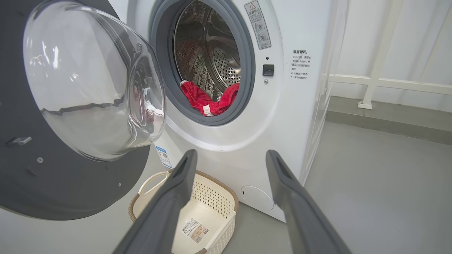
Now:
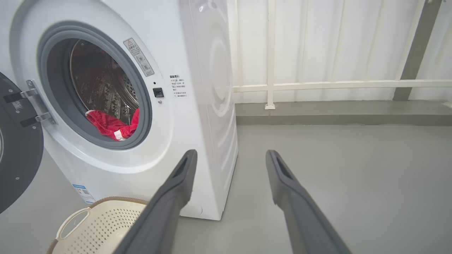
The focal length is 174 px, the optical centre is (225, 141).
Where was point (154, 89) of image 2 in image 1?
[265, 66]
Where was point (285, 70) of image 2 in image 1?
[398, 62]
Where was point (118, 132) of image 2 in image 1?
[207, 107]
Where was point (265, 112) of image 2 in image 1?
[358, 111]
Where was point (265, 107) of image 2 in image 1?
[359, 105]
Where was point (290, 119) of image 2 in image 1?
[390, 125]
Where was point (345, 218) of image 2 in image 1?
out of view
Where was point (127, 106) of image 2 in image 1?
[211, 81]
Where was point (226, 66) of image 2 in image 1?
[338, 48]
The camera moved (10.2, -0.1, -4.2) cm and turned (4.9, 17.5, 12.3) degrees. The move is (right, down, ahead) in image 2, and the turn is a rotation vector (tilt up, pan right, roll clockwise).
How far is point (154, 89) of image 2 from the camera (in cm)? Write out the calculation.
In image 1: (265, 66)
Lens distortion: small
Corrected for the turn = (265, 66) rotated by (-4.9, -17.5, -12.3) degrees = (197, 83)
Disparity in x = 197 − 154 = 43 px
Pixels from centre = 197 − 225 = -28 px
Depth = (focal length × move right − pixels from centre × move ahead) / disparity = (174 × 10.2 − (-28) × (-4.2)) / 43 = (1774.8 − 117.6) / 43 = 1657.2 / 43 = 38.5 cm
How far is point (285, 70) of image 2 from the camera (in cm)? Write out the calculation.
In image 1: (398, 62)
Lens distortion: too large to triangulate
Depth ≈ 118.4 cm
